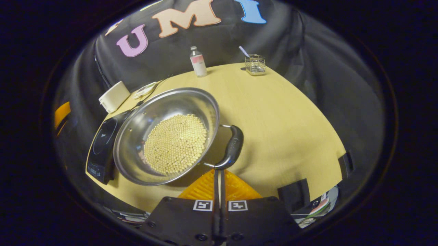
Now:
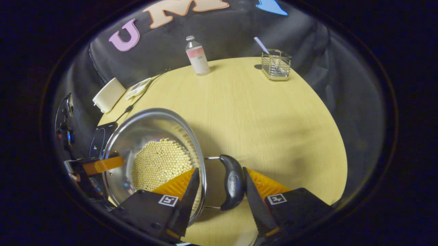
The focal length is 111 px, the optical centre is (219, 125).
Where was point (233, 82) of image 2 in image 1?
[226, 79]
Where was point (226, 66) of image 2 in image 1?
[219, 70]
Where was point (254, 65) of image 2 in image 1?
[240, 68]
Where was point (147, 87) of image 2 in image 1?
[154, 88]
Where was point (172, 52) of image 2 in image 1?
[175, 61]
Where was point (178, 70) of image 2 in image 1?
[180, 75]
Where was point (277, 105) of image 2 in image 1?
[257, 88]
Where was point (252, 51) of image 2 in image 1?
[238, 58]
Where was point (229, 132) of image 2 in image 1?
[228, 103]
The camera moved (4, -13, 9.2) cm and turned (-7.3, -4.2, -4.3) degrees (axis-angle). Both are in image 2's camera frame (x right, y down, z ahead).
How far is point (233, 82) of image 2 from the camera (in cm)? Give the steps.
Match in image 1: (226, 79)
Lens distortion: too large to triangulate
Estimated depth ≈ 31.9 cm
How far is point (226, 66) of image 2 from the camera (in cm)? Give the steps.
Match in image 1: (219, 70)
Lens distortion: too large to triangulate
Estimated depth ≈ 40.8 cm
